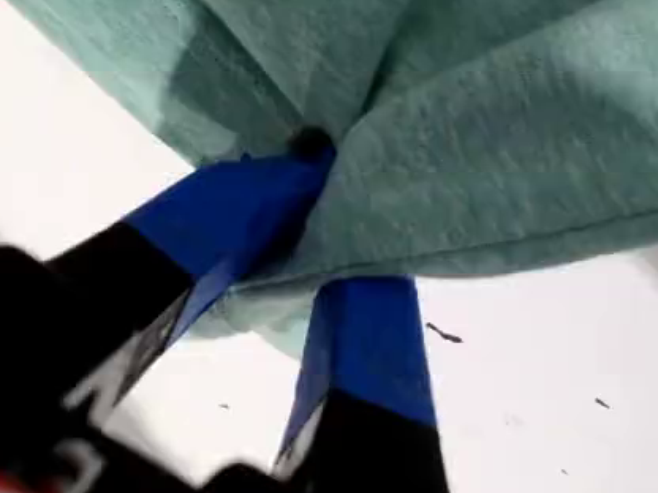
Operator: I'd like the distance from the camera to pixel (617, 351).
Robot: 208 millimeters
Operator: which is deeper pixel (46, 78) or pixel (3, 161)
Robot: Pixel (3, 161)
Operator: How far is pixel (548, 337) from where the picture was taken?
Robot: 217 millimeters
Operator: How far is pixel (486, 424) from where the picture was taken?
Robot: 247 millimeters
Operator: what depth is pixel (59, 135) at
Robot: 265 millimeters
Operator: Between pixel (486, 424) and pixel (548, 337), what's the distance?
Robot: 45 millimeters
